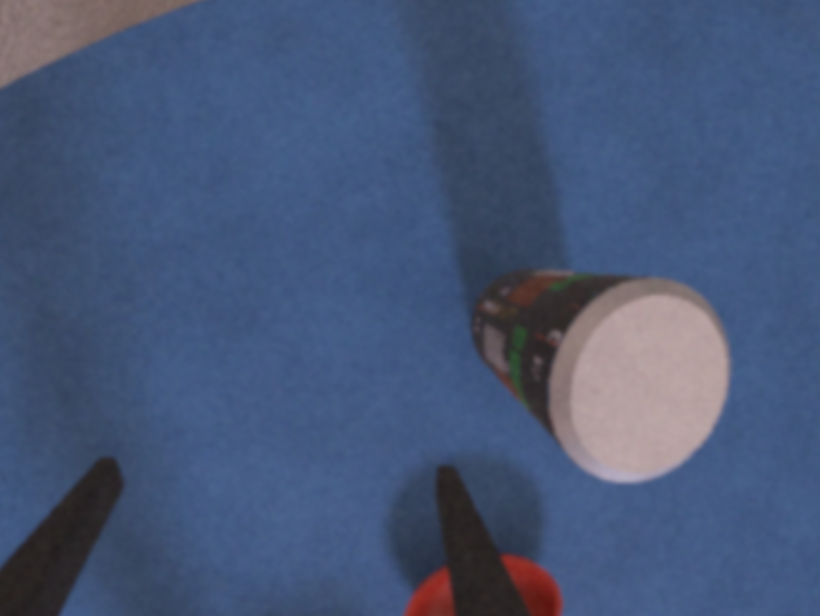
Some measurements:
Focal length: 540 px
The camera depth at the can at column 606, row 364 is 0.117 m.
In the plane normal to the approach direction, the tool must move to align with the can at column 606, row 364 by 0.077 m right and 0.018 m up.
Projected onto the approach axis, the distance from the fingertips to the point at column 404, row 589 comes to 0.101 m.
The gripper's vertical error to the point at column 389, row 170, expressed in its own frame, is 0.042 m up.
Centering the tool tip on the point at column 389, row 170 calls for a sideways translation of 0.032 m right.
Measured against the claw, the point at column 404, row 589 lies right.
